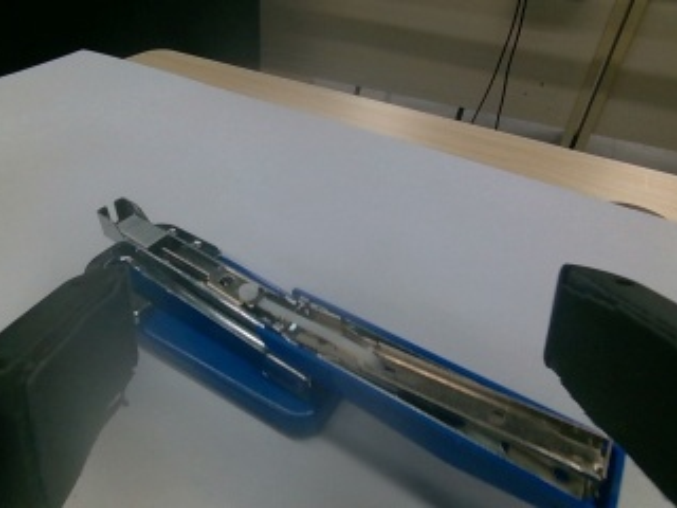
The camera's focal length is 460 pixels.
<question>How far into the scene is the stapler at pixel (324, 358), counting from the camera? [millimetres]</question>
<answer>Approximately 154 millimeters.</answer>
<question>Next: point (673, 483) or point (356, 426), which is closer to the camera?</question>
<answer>It looks like point (673, 483) is nearer.</answer>
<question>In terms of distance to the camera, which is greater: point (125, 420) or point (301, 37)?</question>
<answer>It would be point (301, 37).</answer>
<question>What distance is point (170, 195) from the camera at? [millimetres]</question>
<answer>It's 278 millimeters away.</answer>
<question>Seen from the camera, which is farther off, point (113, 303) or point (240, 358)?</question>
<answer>Point (240, 358) lies farther out.</answer>
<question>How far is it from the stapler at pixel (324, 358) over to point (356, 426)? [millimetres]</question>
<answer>Somewhere around 34 millimeters.</answer>
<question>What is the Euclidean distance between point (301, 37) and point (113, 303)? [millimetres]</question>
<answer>About 1544 millimeters.</answer>
